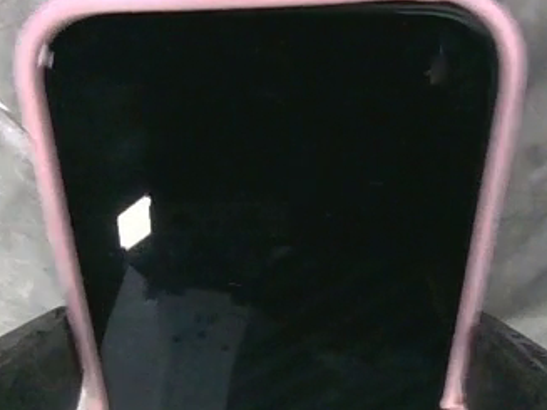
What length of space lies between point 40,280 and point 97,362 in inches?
0.79

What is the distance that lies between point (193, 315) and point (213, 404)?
0.078 feet

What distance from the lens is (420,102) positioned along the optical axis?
0.112 meters

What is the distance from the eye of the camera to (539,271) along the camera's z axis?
5.55 inches

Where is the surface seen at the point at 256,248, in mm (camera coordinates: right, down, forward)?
(-3, 8, 127)

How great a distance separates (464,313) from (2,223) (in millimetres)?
89

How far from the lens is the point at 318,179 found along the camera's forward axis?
119 mm

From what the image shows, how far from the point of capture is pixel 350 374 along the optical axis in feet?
0.465

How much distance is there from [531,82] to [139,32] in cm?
6.4

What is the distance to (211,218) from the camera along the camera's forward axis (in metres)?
0.124

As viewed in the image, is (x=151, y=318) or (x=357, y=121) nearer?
(x=357, y=121)

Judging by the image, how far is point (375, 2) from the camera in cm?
10.6

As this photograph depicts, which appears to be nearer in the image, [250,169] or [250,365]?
[250,169]

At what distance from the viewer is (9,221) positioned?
0.453 feet

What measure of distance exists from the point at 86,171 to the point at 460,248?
0.065 metres

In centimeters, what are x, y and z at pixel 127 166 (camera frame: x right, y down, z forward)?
(-2.4, -0.6, 11.9)

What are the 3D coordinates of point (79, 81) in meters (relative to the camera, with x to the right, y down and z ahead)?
(-0.030, -0.019, 0.112)

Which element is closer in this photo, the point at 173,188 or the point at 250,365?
the point at 173,188

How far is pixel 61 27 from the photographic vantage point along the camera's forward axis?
109 mm

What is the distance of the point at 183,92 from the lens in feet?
0.369
